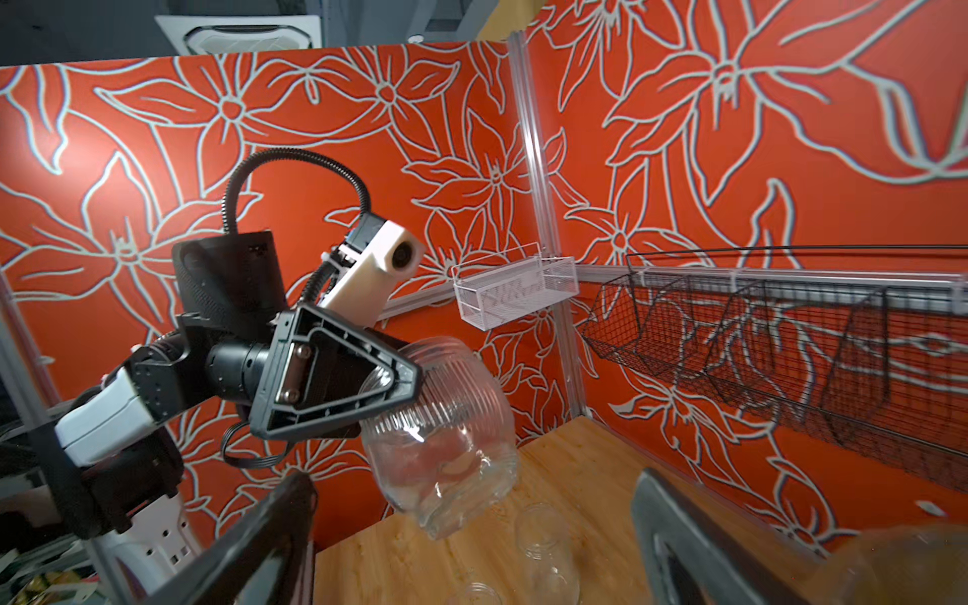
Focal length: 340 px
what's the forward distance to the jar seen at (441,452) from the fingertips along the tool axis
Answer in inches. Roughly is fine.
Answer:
Something like 2 in.
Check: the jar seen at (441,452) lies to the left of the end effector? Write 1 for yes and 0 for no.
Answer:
1
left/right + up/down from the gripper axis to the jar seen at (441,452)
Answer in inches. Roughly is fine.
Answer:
It's 1 in left and 2 in down in the gripper's frame.
